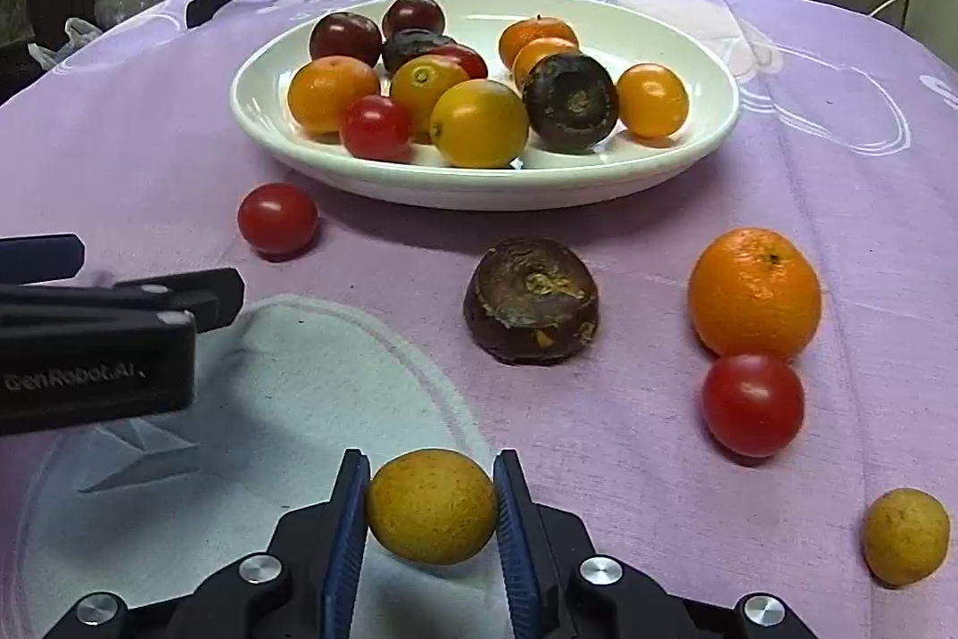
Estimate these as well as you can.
Prompt: If you pan a magnifier upward starting at the photo's bottom edge, which of the dark fruit at (530,302) or the tomato at (753,398) does it pass over first?
Response: the tomato

Prompt: Which side of the orange fruit at (753,294) would I tap, right or left as seen in the image, to move it farther from the dark fruit at (530,302)?
Response: left

Prompt: If the camera pans left, will the orange fruit at (753,294) drift toward the middle of the frame?
Response: no

Prompt: Which way, right or left, would the tomato at (753,398) travel in the picture if someone kicked it straight at the dark fruit at (530,302)?
Response: left

Prompt: If the items were listed from top to bottom as they appear in the image, would the dark fruit at (530,302) come after the tomato at (753,398)?
Response: no

